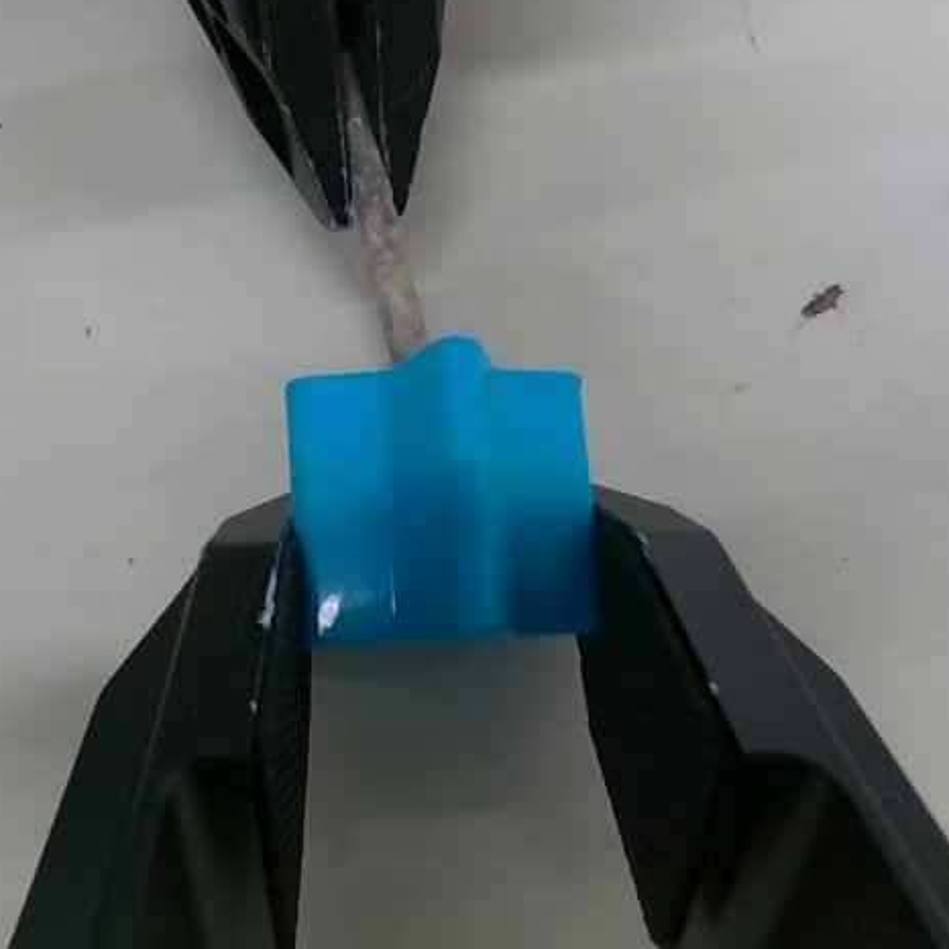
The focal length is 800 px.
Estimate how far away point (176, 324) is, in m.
0.111
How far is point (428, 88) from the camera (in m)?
0.100
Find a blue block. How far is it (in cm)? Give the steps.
Position in the image: (444, 510)
Endpoints: (294, 499), (589, 480)
Span in the image = √((589 − 294)² + (499 − 480)²) = 296 px
True span ≈ 3.1 cm
Distance = focal length × true span ÷ span in the image = 800 × 3.1 ÷ 296 = 8.4 cm
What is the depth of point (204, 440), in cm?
10.6
